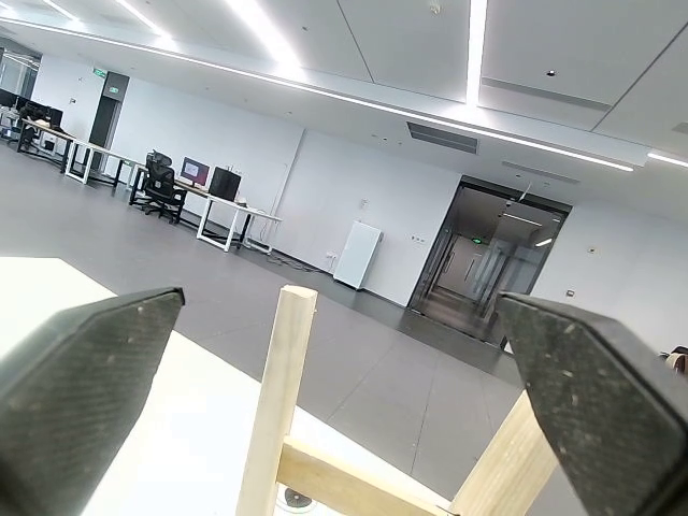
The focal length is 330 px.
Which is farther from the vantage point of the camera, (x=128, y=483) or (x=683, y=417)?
(x=128, y=483)

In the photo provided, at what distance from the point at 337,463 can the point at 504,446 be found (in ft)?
0.339

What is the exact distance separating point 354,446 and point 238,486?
17.6 cm

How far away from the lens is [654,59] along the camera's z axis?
2.054 metres

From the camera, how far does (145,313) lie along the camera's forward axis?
0.074 metres

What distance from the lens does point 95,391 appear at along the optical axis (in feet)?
0.196

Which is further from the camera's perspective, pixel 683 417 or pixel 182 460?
pixel 182 460

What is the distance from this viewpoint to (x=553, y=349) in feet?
0.230

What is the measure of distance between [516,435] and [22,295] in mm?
671

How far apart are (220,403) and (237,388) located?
46mm

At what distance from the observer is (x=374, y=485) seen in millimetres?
199

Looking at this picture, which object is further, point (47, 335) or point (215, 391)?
point (215, 391)

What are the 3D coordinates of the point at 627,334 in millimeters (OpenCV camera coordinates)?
(52, 11, 59)

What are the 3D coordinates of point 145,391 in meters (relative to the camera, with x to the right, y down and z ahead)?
(-0.045, 0.027, 0.075)

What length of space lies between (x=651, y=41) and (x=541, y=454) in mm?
2944

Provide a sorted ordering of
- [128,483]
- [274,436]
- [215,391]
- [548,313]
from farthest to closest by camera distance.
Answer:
[215,391] → [128,483] → [274,436] → [548,313]

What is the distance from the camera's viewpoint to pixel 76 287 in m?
0.588

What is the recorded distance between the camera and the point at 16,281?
1.730 ft

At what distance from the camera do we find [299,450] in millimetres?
203

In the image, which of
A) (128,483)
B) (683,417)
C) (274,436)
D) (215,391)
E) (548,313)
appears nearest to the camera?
(683,417)

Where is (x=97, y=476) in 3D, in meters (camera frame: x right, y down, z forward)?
(-0.047, 0.038, 0.061)

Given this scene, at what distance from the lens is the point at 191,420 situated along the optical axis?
0.382m

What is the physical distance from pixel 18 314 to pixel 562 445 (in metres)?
0.623
